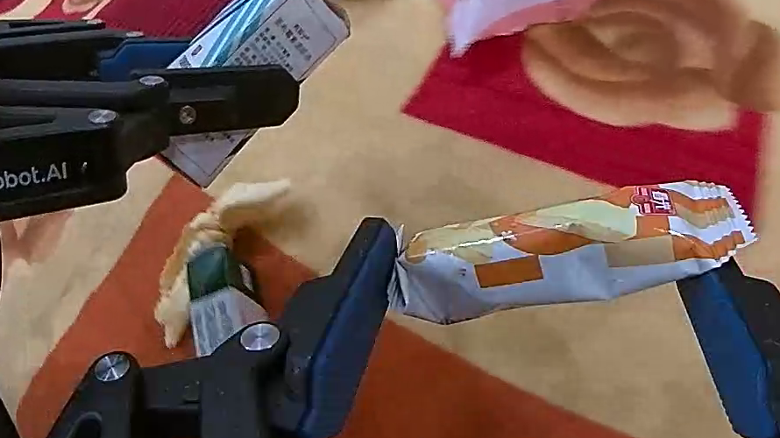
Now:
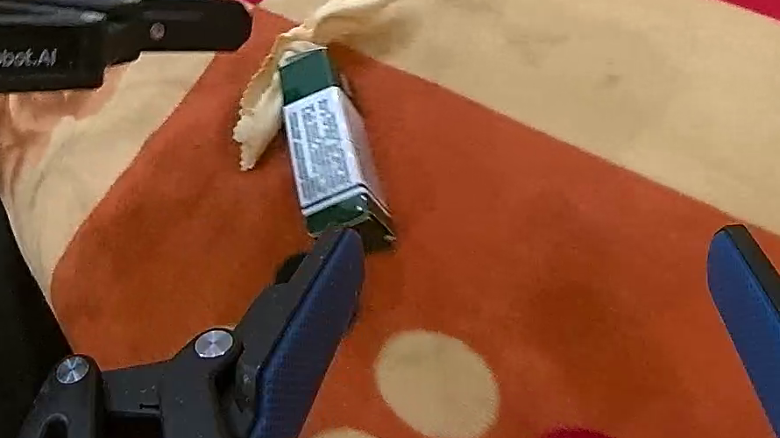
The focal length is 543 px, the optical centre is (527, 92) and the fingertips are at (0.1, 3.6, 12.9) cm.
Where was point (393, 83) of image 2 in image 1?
[290, 274]
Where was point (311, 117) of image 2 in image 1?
[211, 318]
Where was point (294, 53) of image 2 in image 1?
[200, 245]
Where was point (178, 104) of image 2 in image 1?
[112, 268]
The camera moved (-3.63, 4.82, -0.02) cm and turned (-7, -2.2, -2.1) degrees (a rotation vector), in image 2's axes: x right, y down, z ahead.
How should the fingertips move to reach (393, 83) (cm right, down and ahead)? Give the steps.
Same point in image 1: (290, 274)
Lens distortion: too large to triangulate
Estimated depth ≈ 20.1 cm
Right of the camera = (x - centre x) · depth / focal length = (393 - 527) · 20.1 / 543 = -5.0 cm
Down from the camera = (y - centre y) · depth / focal length = (83 - 92) · 20.1 / 543 = -0.3 cm
Offset = (right, down, depth) - fingertips = (-5.0, -0.3, 20.1) - (0.1, 3.6, 12.9) = (-5.1, -3.9, 7.2) cm
Is that point where the fingertips would close? no
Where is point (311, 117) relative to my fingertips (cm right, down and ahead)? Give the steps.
Same point in image 1: (211, 318)
Lens distortion: too large to triangulate
Estimated depth ≈ 16.9 cm
Right of the camera ≈ -7.1 cm
Down from the camera ≈ 0.8 cm
Offset = (right, down, depth) - fingertips = (-7.1, 0.8, 16.9) - (0.1, 3.6, 12.9) = (-7.2, -2.8, 4.0) cm
Is that point where the fingertips would close? no
